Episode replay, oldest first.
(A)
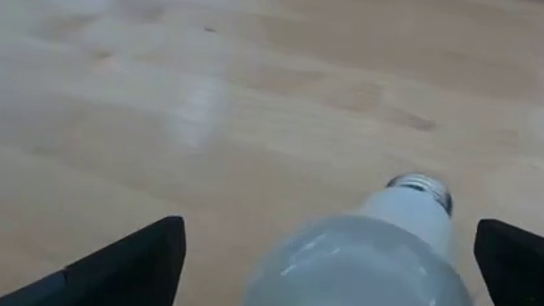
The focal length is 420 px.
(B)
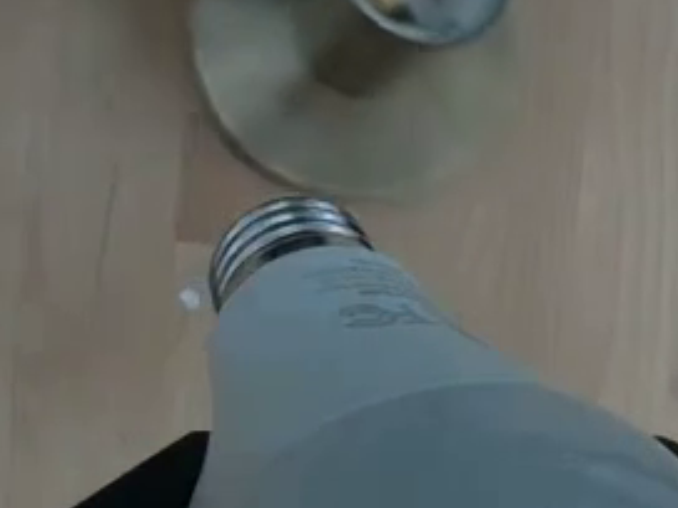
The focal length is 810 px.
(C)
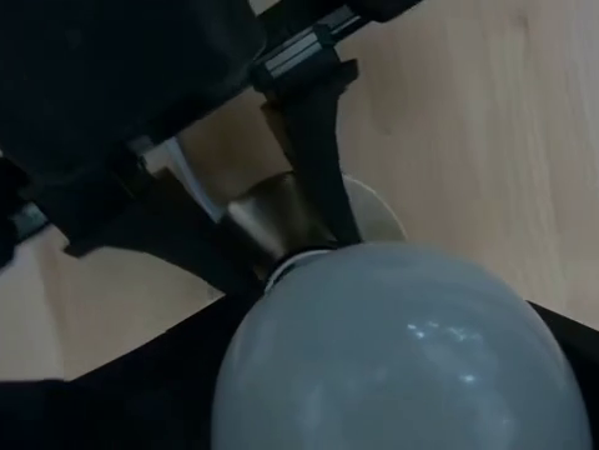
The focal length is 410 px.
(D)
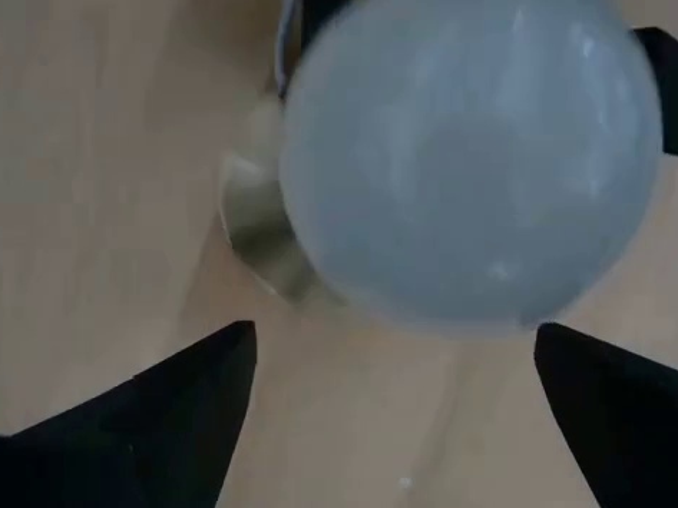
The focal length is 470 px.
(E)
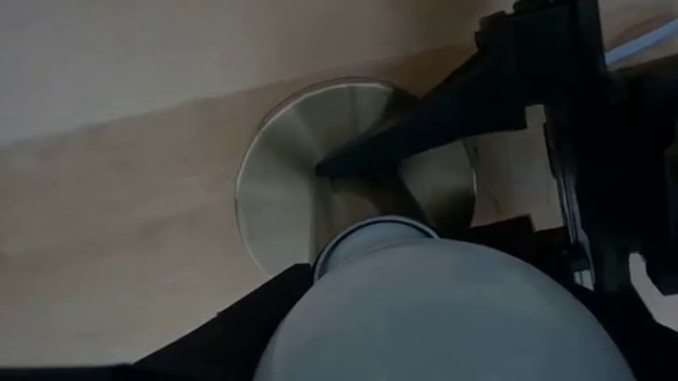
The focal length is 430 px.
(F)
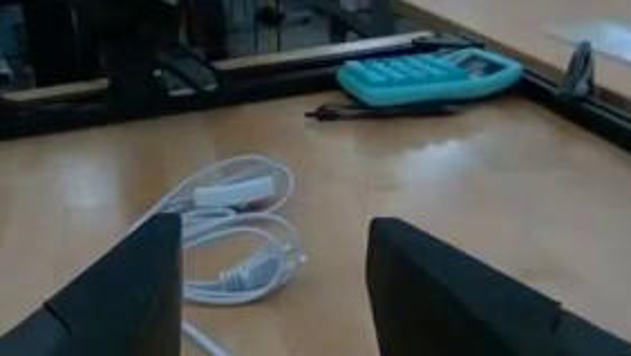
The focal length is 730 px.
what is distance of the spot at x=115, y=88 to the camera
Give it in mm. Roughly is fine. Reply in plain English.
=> The depth is 728 millimeters.
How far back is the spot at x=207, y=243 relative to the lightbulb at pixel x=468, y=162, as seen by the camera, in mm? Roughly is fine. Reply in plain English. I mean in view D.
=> Looks like 142 millimeters.
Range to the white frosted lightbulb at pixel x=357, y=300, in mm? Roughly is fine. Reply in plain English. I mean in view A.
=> Depth: 84 millimeters.
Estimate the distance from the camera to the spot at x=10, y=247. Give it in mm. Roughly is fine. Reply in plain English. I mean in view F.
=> 516 millimeters or so.
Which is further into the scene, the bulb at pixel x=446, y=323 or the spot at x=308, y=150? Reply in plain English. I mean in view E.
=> the spot at x=308, y=150
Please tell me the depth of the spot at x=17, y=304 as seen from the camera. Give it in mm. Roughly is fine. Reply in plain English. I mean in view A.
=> Approximately 65 millimeters.
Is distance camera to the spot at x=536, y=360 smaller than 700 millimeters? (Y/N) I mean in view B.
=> Y
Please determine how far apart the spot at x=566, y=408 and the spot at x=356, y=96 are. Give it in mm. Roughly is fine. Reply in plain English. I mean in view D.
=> Just about 73 millimeters.
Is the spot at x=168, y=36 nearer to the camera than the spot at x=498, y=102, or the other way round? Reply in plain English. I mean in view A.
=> Pretty sure it's the spot at x=498, y=102.
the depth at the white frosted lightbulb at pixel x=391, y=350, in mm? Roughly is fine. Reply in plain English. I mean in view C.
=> Approximately 66 millimeters.
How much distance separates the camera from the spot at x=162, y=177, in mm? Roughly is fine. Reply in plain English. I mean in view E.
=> Approximately 189 millimeters.
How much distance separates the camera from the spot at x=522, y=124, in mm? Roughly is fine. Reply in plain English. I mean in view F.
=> That's 664 millimeters.
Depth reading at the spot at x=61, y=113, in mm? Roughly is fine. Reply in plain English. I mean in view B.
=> Approximately 239 millimeters.
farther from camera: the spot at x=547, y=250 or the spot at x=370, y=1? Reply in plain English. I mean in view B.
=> That's the spot at x=547, y=250.
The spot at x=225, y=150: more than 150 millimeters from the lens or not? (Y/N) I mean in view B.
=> Y
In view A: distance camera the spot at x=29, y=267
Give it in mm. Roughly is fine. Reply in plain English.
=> I'd say 157 millimeters.
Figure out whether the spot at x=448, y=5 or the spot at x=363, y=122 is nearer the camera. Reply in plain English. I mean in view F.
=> The spot at x=363, y=122 is nearer the lens.
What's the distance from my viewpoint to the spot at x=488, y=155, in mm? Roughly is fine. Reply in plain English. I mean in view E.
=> I'd say 196 millimeters.
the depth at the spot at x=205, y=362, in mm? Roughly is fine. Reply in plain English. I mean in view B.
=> I'd say 247 millimeters.
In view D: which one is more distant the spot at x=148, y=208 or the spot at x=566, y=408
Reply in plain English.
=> The spot at x=148, y=208 sits farther back.
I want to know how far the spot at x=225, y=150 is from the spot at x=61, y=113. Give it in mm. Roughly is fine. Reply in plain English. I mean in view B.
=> About 48 millimeters, straight-line.
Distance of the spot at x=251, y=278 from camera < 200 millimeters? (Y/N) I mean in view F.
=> N
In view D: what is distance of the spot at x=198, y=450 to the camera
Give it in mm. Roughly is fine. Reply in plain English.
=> 80 millimeters or so.
